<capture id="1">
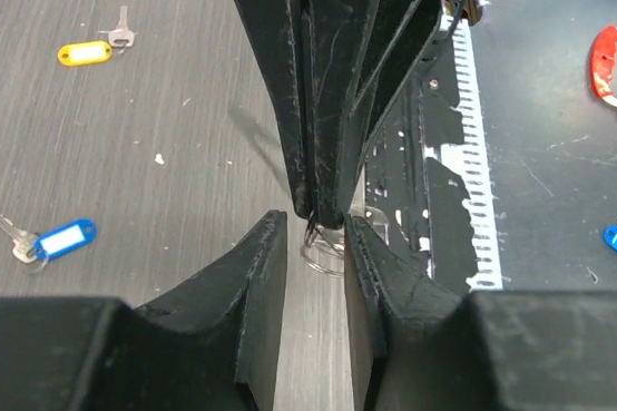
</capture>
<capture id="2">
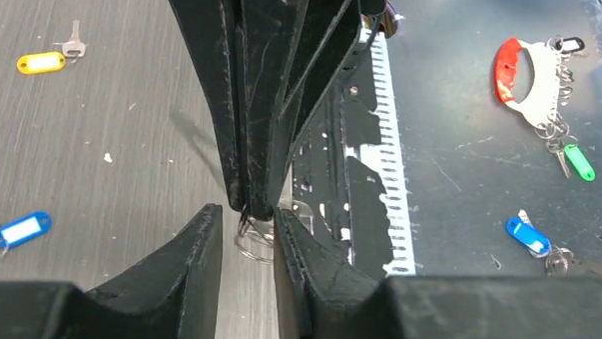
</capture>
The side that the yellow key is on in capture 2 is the left.
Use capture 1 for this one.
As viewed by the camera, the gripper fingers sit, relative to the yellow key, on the right.
